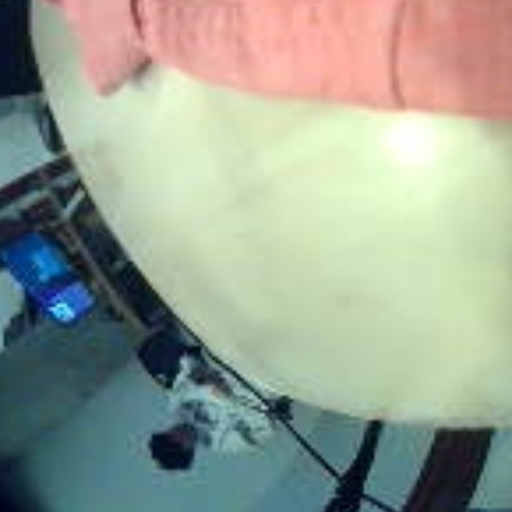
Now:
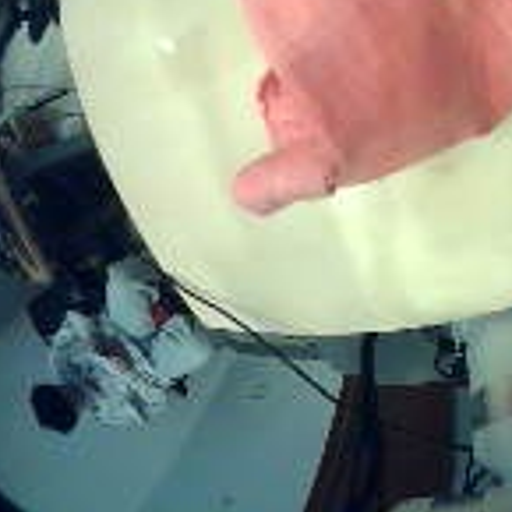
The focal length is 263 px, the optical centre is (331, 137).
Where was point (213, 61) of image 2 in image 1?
[114, 173]
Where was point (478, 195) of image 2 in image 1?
[424, 344]
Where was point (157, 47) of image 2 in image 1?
[93, 161]
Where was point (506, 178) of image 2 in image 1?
[472, 327]
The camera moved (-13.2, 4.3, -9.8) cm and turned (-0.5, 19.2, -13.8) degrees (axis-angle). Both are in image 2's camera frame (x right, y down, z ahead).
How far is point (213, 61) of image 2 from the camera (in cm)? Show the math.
Same point in image 1: (114, 173)
Lens distortion: too large to triangulate
Depth by eye ≈ 21.0 cm
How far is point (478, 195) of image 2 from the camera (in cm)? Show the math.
Same point in image 1: (424, 344)
Lens distortion: too large to triangulate
Depth by eye ≈ 19.3 cm
